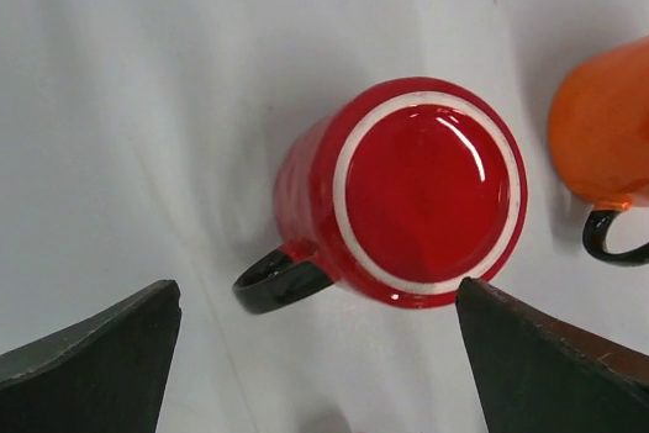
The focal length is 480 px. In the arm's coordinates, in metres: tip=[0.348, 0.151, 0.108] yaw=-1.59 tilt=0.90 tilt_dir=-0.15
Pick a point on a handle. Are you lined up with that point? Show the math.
Handle: pixel (284, 278)
Going straight down, the gripper lands at: (305, 282)
Offset right in the picture ≈ -0.007 m
Offset up in the picture ≈ 0.001 m
Picture right, in the arm's axes = (cos(yaw), sin(yaw)) = (cos(-1.59), sin(-1.59)) = (-0.019, -1.000)
Picture up, in the arm's axes = (-sin(yaw), cos(yaw)) = (1.000, -0.019)
Move = offset right * picture right + offset up * picture up = -0.007 * (-0.019, -1.000) + 0.001 * (1.000, -0.019) = (0.001, 0.007) m
Goal = tip + move = (0.348, 0.151) + (0.001, 0.007) = (0.349, 0.158) m
Distance to move = sqrt(0.001^2 + 0.007^2) = 0.007 m
Lined up (within 0.02 m)? 0.007 < 0.02, so yes
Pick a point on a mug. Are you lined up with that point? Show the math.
Mug: pixel (402, 191)
Going straight down, the gripper lands at: (305, 282)
Offset right in the picture ≈ 0.031 m
Offset up in the picture ≈ 0.032 m
Picture right, in the arm's axes = (cos(yaw), sin(yaw)) = (cos(-1.59), sin(-1.59)) = (-0.019, -1.000)
Picture up, in the arm's axes = (-sin(yaw), cos(yaw)) = (1.000, -0.019)
Move = offset right * picture right + offset up * picture up = 0.031 * (-0.019, -1.000) + 0.032 * (1.000, -0.019) = (0.031, -0.032) m
Goal = tip + move = (0.348, 0.151) + (0.031, -0.032) = (0.379, 0.119) m
Distance to move = sqrt(0.031^2 + (-0.032)^2) = 0.045 m
Lined up (within 0.02 m)? 0.045 >= 0.02, so no
